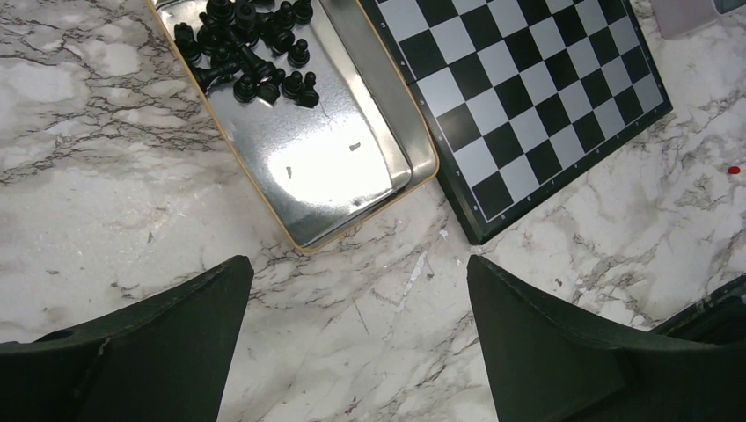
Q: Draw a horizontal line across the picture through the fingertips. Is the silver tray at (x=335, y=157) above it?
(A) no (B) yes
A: (B)
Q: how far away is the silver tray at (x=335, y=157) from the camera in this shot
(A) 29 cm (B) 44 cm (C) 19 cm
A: (A)
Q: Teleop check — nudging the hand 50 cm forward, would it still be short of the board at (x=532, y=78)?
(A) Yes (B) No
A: (B)
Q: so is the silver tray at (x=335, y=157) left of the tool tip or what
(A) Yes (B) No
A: (A)
